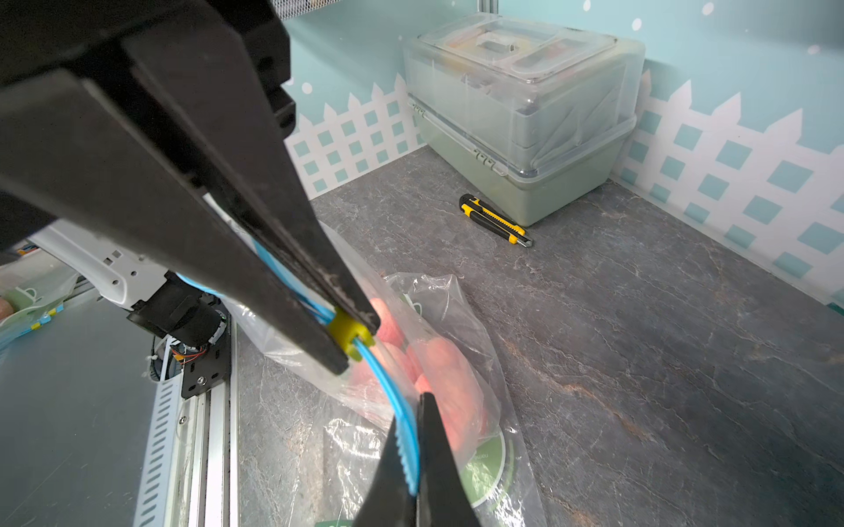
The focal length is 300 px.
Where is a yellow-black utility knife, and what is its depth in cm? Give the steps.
Pixel: (476, 209)
Edges: (460, 199), (531, 245)
Span in the image = sqrt((531 - 460)^2 + (245 - 199)^2) = 85 px
Real span ≈ 15.4 cm
Depth = focal length * real span / span in the image = 300 * 15.4 / 85 = 54.4 cm
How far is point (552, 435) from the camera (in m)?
0.323
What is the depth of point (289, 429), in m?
0.385
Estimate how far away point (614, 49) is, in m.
0.384
